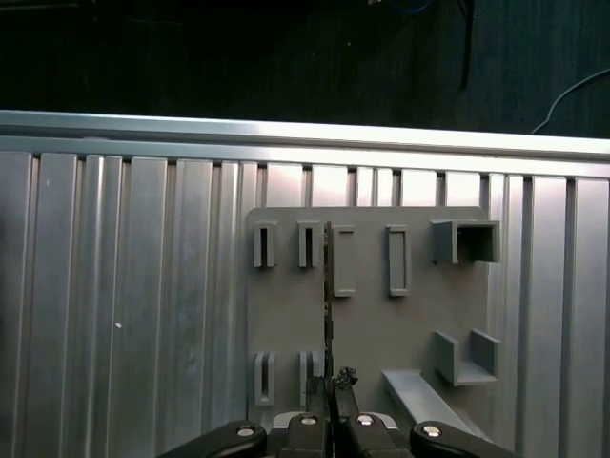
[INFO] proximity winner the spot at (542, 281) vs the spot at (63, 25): spot at (542, 281)
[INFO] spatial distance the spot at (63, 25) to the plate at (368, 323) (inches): 53
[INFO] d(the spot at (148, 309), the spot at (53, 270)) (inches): 3
